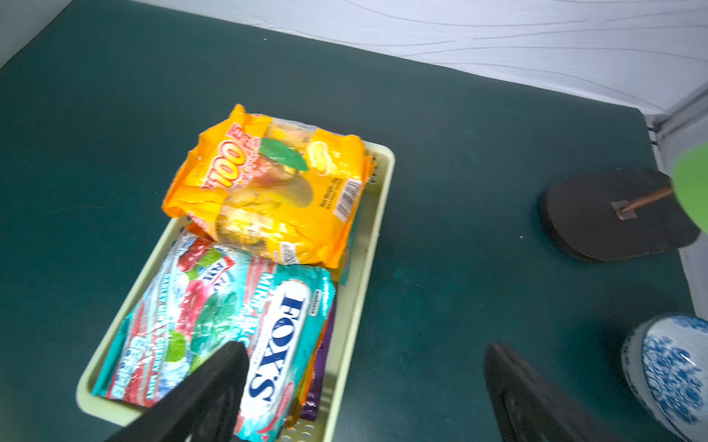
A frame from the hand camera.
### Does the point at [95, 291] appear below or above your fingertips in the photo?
above

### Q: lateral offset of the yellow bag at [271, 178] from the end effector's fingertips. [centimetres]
9.1cm left

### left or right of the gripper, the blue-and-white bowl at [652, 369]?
right

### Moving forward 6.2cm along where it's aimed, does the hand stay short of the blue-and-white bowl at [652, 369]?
yep

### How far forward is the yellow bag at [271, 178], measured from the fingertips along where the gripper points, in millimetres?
172mm

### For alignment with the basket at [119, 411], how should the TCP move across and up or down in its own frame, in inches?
7.7in left, 5.2in down

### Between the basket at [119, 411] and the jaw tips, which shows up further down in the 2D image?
the basket at [119, 411]

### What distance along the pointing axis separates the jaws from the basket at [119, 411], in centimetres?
4.8cm

